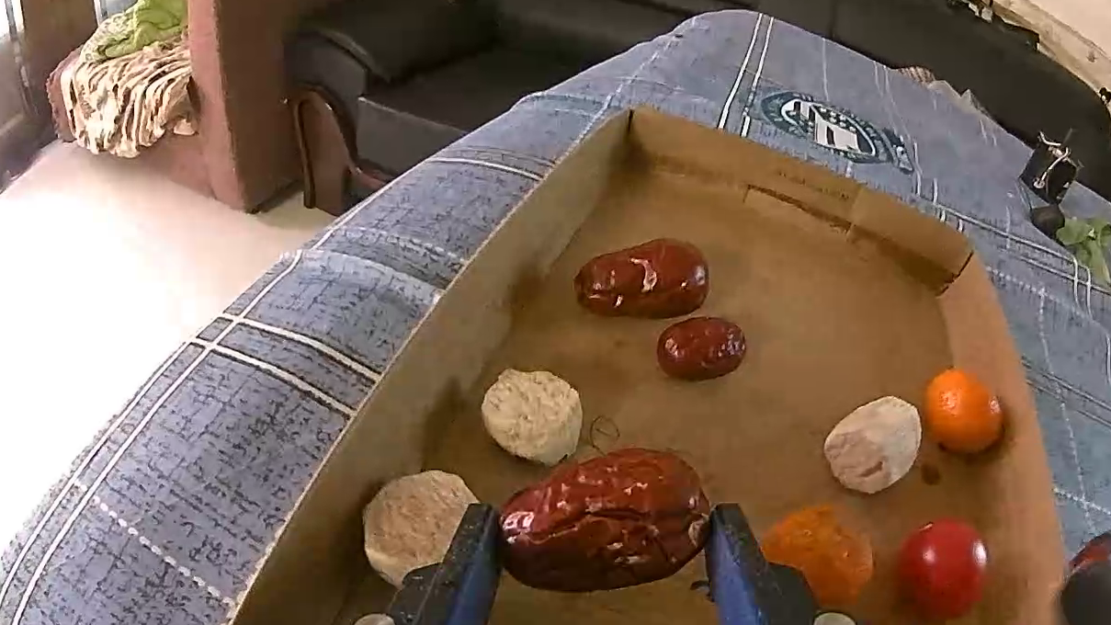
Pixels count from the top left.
From the camera's view, which side of the dark red date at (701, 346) should I push, left or right, to slide it away from the red fruit at (941, 562)?

Right

Turn the image a quarter turn counterclockwise. Which of the dark red date or the red fruit at (941, 562) would then be further right?

The red fruit

Moving a pointer rightward across the image, is the dark red date reached after the red fruit at (941, 562)?

No

